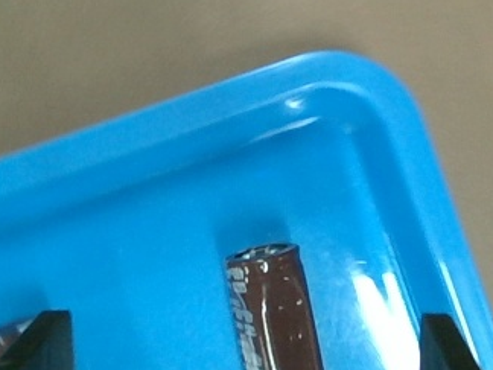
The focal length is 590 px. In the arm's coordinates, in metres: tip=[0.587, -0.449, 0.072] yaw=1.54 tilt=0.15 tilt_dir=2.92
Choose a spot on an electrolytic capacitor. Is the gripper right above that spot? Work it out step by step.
Electrolytic capacitor: pixel (280, 331)
Where the gripper would land: (251, 299)
Error right in the picture ≈ 0.010 m
Error up in the picture ≈ -0.012 m
Picture right, in the arm's axes = (cos(yaw), sin(yaw)) = (cos(1.54), sin(1.54)) = (0.031, 1.000)
Picture up, in the arm's axes = (-sin(yaw), cos(yaw)) = (-1.000, 0.031)
Move = error right * picture right + error up * picture up = 0.010 * (0.031, 1.000) + (-0.012) * (-1.000, 0.031) = (0.012, 0.010) m
Target = tip + move = (0.587, -0.449) + (0.012, 0.010) = (0.599, -0.439) m
Distance to move = sqrt(0.012^2 + 0.010^2) = 0.016 m
Lined up (within 0.02 m)? 0.016 < 0.02, so yes
